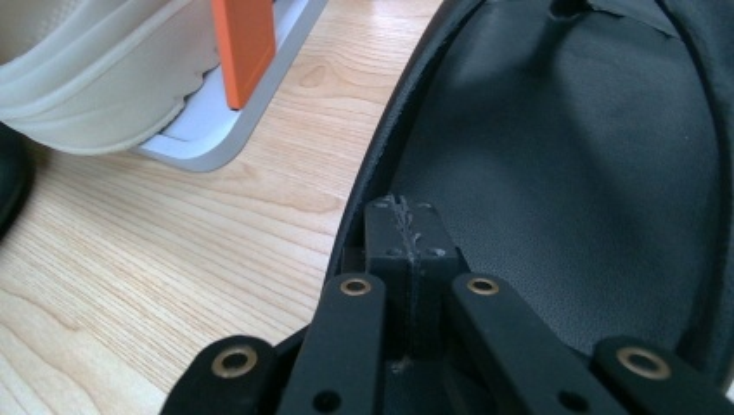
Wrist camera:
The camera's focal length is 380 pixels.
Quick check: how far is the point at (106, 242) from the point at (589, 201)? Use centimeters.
I'd say 20.6 cm.
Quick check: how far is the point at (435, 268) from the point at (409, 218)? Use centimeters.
I'd say 2.0 cm.
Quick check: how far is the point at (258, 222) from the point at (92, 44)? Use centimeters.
I'd say 9.5 cm.
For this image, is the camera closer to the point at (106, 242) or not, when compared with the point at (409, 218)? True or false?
False.
